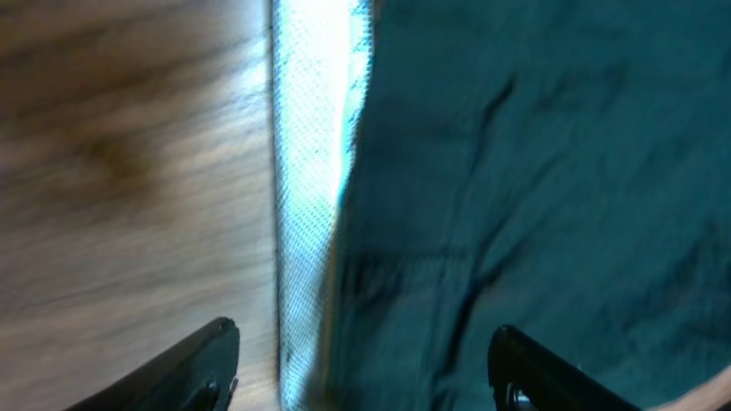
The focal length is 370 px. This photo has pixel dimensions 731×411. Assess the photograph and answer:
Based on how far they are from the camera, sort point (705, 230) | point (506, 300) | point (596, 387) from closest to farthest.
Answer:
point (596, 387) → point (506, 300) → point (705, 230)

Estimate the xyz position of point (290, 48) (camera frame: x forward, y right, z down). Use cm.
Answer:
(10.3, -2.1, -4.4)

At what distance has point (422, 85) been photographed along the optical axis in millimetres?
118

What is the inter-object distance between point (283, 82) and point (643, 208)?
0.552 ft

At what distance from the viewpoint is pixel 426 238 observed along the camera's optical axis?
0.14 metres

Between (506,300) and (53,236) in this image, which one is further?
(506,300)

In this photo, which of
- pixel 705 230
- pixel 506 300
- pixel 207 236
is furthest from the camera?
pixel 705 230

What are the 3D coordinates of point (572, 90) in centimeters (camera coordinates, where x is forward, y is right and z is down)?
(13.6, 7.6, -4.3)

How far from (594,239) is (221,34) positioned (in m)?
0.17

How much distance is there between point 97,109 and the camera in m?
0.09

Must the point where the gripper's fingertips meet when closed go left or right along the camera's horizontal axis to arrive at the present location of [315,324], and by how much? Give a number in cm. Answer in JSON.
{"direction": "left", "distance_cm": 1.9}

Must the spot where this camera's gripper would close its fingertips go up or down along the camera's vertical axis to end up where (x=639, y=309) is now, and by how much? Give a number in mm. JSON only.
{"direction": "down", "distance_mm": 20}

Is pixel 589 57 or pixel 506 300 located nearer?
pixel 589 57

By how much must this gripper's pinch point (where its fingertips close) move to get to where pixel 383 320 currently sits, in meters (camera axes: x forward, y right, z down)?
(0.051, 0.007, 0.011)

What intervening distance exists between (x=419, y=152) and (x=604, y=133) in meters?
0.08

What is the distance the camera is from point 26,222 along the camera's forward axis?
97mm

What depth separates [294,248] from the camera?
128 mm

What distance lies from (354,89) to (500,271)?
0.316 ft

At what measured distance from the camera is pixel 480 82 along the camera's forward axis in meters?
0.12

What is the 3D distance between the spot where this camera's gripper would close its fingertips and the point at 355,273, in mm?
43

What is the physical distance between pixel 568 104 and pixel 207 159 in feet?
0.42

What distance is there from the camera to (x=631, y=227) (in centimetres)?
17.1

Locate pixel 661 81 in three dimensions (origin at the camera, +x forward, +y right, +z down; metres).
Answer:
(0.148, 0.119, -0.050)

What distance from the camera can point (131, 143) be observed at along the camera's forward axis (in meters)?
0.10

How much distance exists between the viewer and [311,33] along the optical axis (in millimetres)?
103

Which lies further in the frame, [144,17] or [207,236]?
[207,236]

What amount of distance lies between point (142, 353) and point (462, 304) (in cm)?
12.0
